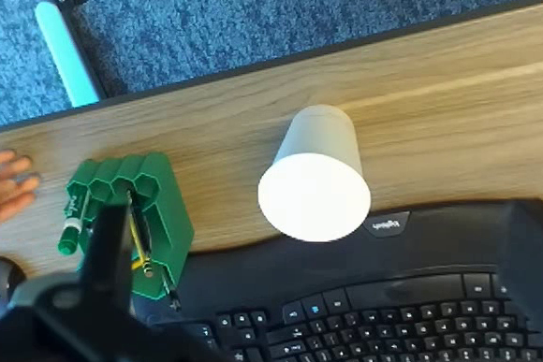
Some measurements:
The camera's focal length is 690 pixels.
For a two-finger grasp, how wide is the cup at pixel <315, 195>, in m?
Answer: That'd be about 0.084 m.
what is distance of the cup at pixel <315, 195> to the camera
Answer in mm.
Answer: Maybe 556 mm.
